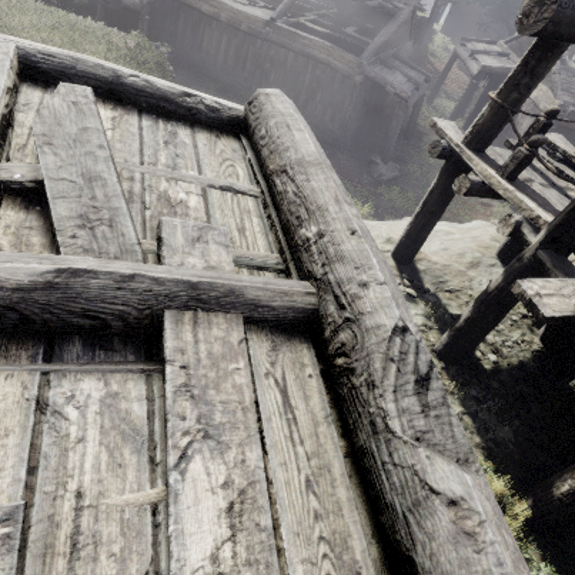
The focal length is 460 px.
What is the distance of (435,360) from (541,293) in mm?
2722

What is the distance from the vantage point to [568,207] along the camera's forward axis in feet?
16.2

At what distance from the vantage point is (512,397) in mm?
6822

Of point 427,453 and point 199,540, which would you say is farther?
point 427,453

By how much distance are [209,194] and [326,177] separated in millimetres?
848

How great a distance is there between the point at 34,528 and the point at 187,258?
1.32 metres

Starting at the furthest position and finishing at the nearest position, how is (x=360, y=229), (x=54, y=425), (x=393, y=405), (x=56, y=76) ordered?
(x=56, y=76)
(x=360, y=229)
(x=393, y=405)
(x=54, y=425)

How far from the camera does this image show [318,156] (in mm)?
3268

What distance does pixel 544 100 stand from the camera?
2026 cm

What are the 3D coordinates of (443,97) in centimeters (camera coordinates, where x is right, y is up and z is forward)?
(1086, 1325, 3045)

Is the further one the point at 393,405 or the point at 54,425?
the point at 393,405

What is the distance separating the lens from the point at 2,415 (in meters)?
1.81

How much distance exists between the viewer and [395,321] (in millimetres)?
2330

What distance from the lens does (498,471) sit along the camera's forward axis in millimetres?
5850

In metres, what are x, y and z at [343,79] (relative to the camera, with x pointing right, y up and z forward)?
(2.43, 9.02, 19.09)

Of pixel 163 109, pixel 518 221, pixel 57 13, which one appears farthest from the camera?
pixel 57 13

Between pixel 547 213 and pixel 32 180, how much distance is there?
17.9 ft

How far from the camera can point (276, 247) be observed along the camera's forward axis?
10.4ft

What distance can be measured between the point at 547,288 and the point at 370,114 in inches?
755

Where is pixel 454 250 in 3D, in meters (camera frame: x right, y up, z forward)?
(3.50, 0.79, 9.32)

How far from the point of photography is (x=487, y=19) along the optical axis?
37.0 metres

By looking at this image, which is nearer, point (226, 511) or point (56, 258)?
point (226, 511)

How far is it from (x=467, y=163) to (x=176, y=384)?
5890 mm
